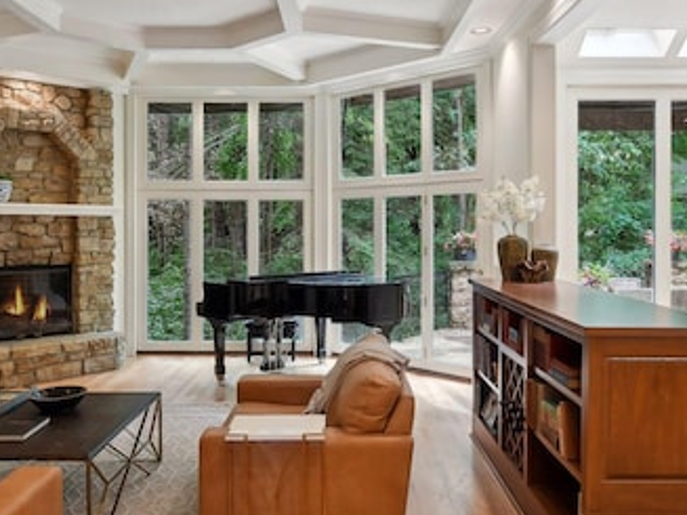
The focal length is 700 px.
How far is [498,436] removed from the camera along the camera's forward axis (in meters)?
4.23

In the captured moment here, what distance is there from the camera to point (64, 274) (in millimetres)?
7182

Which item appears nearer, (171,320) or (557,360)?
(557,360)

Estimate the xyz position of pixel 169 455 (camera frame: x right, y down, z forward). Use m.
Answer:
(-1.11, 1.26, 4.53)

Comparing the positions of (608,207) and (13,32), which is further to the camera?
(608,207)

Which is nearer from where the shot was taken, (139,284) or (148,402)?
(148,402)

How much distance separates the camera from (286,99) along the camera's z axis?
25.6 ft

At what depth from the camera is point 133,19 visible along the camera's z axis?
5883mm

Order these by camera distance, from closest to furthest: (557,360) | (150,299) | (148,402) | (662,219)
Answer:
(557,360), (148,402), (662,219), (150,299)

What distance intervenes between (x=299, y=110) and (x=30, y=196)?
297cm

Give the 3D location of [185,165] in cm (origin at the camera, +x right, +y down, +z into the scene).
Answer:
(-179, -105, 792)

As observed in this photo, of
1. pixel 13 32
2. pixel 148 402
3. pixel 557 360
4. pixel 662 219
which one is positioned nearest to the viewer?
pixel 557 360

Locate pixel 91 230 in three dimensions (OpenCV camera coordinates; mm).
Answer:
(-2592, -287, 7217)

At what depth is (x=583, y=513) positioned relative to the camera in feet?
9.05

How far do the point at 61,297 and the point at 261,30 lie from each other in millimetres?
3462

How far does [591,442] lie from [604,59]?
4859mm

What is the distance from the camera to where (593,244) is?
6756 mm

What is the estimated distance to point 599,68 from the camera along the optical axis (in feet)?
21.7

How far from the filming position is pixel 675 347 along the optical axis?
2686mm

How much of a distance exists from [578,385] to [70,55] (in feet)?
19.3

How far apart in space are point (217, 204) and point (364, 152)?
1.77 meters

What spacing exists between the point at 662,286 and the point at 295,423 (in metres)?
4.88

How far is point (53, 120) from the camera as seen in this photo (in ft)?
22.6
